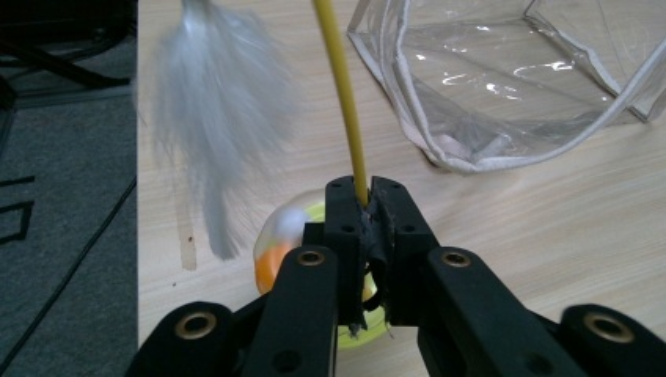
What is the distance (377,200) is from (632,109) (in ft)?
1.29

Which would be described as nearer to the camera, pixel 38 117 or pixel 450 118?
pixel 450 118

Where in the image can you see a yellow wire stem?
(338, 87)

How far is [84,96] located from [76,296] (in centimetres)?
72.0

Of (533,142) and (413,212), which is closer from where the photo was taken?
(413,212)

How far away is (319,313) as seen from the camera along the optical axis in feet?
0.18

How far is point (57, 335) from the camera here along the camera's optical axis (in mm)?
763

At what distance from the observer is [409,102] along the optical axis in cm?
18.5

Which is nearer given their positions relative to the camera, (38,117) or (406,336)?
(406,336)

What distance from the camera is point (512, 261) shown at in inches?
9.74

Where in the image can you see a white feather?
[214,118]

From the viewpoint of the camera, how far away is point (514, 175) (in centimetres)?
29.3

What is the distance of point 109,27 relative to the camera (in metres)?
1.33

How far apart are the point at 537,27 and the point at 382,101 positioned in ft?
0.83

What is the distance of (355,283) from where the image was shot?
8.3cm

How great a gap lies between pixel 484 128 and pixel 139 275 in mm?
302

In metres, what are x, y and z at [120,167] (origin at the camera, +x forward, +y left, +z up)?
(1.022, 0.643, 0.065)

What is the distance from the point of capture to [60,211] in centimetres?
92.9

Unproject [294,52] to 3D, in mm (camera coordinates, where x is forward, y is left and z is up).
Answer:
(367, 42, 147)
